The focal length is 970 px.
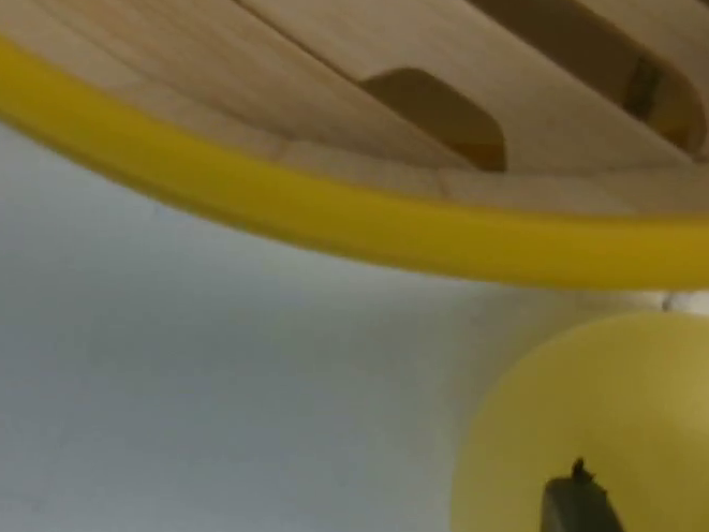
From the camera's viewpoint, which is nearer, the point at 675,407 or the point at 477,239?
the point at 477,239

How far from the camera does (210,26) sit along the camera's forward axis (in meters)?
0.114

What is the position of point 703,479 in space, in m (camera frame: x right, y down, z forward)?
(0.042, 0.026, 0.119)

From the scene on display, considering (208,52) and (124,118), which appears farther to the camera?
(208,52)

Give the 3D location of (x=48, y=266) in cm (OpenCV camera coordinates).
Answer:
(-4.7, 0.0, 14.8)

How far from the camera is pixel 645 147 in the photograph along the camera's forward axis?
11.6 cm

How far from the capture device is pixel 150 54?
11.3 cm

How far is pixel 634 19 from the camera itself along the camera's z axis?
0.116 meters

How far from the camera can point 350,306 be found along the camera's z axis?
148 millimetres

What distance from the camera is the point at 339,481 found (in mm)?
154

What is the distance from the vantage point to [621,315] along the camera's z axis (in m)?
0.136

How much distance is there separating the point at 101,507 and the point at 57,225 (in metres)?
0.047

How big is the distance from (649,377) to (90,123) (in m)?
0.079

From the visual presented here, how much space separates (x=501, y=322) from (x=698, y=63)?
0.158 feet

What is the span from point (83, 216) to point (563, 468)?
7.8 cm

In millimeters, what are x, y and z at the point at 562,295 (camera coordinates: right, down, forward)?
(31, 4, 147)

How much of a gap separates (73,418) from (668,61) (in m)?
0.101

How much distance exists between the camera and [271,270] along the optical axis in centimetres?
14.7

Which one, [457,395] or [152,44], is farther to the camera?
[457,395]

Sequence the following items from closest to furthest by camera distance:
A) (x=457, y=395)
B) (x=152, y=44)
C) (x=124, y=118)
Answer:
(x=124, y=118), (x=152, y=44), (x=457, y=395)

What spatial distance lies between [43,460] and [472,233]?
0.325 feet

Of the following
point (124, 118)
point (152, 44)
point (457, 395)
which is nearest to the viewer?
point (124, 118)

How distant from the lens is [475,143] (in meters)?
0.122
